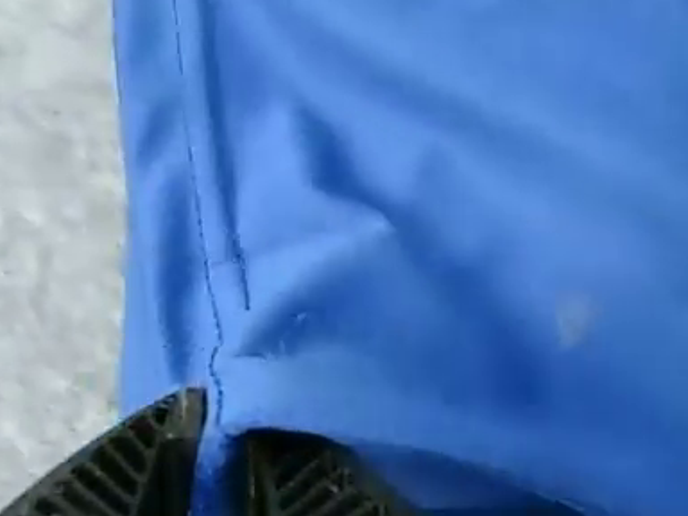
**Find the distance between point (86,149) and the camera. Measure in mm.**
168 mm

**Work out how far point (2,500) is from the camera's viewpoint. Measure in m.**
0.158 m

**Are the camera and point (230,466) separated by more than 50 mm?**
yep

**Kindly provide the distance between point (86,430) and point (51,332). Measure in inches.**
0.9 in

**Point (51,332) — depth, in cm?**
16.3 cm

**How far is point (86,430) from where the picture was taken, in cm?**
15.9 cm

